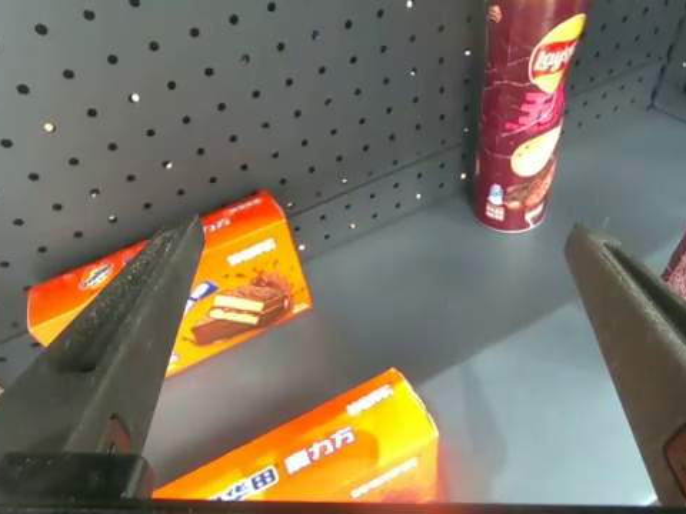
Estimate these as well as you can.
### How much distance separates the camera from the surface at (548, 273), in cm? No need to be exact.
approx. 38 cm

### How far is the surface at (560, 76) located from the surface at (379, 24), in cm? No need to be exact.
approx. 13 cm

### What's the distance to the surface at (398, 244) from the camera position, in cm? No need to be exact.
approx. 42 cm

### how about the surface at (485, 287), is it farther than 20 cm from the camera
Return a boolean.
true

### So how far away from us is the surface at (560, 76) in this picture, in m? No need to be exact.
approx. 0.32 m

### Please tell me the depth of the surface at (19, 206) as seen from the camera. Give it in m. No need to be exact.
approx. 0.27 m

